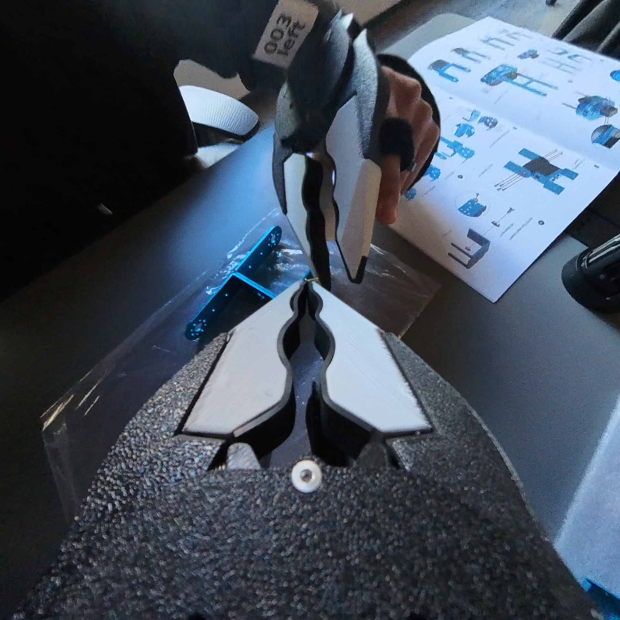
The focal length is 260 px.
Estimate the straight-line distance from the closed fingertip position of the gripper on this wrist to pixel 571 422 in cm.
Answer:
21.1

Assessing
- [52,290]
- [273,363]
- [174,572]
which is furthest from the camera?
[52,290]

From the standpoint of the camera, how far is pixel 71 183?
0.267 metres

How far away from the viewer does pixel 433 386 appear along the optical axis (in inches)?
2.96

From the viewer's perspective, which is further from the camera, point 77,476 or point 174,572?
point 77,476

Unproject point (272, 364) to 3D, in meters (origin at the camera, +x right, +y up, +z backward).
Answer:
(-0.012, -0.017, -0.082)

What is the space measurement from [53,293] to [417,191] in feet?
1.238

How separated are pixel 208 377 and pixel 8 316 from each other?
0.301 meters

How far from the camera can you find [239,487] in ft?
0.164

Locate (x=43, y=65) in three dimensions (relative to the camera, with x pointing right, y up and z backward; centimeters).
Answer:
(-21.6, 19.8, -21.1)

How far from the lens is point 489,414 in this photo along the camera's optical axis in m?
0.189

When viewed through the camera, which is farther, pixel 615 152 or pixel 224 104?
pixel 224 104

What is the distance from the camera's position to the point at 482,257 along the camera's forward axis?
0.241 meters

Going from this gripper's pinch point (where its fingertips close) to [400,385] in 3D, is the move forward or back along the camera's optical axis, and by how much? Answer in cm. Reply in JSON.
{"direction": "back", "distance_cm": 7.7}

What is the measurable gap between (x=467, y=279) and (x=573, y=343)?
9.0cm

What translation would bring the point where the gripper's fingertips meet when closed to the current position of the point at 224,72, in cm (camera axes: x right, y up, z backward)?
(-10.8, 28.7, -17.9)

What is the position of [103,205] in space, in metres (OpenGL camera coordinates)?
(-0.239, 0.121, -0.300)

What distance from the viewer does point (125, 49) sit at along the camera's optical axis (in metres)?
0.251

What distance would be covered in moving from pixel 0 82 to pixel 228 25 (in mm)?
194

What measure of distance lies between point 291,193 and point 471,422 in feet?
0.561

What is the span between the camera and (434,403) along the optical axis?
0.070 m

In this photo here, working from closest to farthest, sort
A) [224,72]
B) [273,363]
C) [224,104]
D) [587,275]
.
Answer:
[273,363]
[587,275]
[224,72]
[224,104]

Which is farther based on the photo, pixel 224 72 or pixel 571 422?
pixel 224 72

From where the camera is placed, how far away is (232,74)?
33.6cm

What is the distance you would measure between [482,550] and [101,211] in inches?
15.80

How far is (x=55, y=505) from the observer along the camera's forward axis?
181mm

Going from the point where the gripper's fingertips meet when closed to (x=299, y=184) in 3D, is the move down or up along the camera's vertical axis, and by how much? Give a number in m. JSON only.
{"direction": "up", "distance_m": 0.070}
